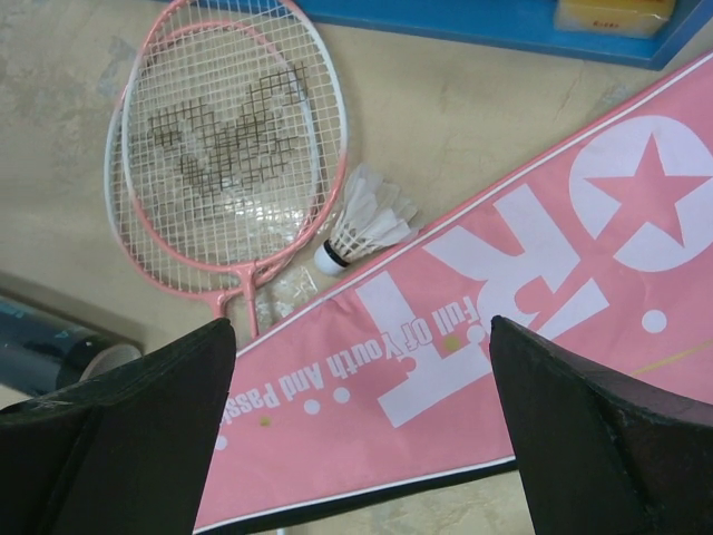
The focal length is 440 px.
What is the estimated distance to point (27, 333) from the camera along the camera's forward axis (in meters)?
0.345

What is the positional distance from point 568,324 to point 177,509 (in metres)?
0.268

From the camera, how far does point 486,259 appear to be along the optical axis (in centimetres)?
30.8

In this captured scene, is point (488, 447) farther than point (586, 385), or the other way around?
point (488, 447)

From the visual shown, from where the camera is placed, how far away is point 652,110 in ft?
0.946

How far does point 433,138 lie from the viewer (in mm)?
341

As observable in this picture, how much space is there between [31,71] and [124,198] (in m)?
0.171

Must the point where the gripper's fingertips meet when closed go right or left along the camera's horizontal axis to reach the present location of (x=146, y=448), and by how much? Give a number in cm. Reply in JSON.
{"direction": "left", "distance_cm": 4.3}

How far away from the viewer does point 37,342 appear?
1.117ft

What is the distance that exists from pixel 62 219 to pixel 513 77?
41.6cm

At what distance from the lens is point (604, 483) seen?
0.077 meters

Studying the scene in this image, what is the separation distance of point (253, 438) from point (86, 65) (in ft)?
1.234

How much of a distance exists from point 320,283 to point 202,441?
0.790 ft

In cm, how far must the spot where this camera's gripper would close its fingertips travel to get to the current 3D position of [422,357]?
17.4

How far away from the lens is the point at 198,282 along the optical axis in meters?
0.373

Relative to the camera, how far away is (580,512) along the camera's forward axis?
0.086m

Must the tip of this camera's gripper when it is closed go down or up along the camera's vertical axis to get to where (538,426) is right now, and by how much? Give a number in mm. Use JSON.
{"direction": "down", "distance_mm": 19}

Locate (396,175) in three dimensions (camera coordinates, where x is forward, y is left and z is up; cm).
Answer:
(34.5, -2.4, 7.8)

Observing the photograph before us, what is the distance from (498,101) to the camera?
331mm

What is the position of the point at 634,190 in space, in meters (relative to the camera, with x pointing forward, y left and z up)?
(0.290, -0.180, 0.056)

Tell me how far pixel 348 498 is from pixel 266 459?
0.216 ft

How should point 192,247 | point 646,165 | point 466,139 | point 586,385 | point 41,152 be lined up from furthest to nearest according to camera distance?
1. point 41,152
2. point 192,247
3. point 466,139
4. point 646,165
5. point 586,385

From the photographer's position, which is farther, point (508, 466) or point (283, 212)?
point (283, 212)

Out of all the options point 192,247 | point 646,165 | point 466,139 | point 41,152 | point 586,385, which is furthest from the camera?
point 41,152

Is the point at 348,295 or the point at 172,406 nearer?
the point at 172,406

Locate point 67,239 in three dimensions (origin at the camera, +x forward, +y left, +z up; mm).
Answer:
(406, 279, 33)

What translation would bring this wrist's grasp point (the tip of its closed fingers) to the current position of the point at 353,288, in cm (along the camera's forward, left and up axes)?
(17.0, 0.7, 0.8)
